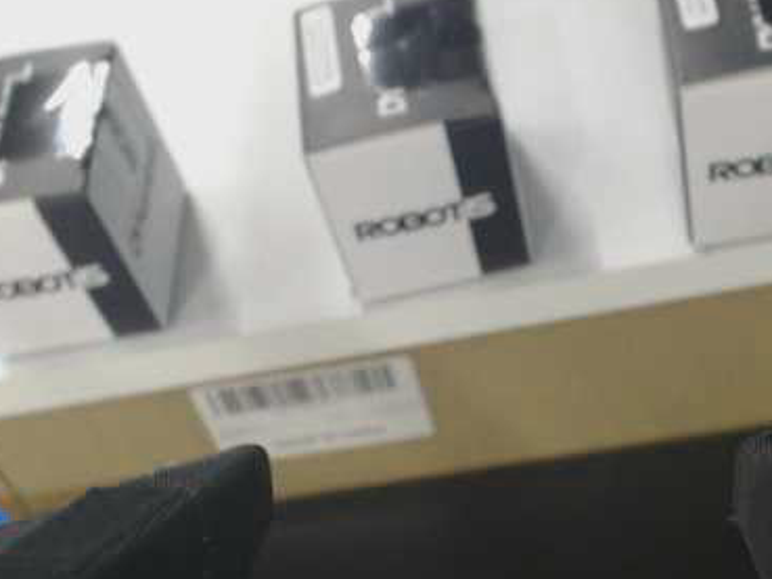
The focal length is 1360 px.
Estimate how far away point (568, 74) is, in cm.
40.2
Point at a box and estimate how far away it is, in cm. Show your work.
Pixel: (49, 201)
Opposite edges: (21, 54), (69, 343)
Apparent span = √((69 − 21)² + (343 − 54)²) = 293 px
Physical span ≈ 7.7 cm
Depth = focal length × physical span / apparent span = 1360 × 7.7 / 293 = 35.7 cm
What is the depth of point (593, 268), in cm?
35.5
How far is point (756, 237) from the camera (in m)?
0.349
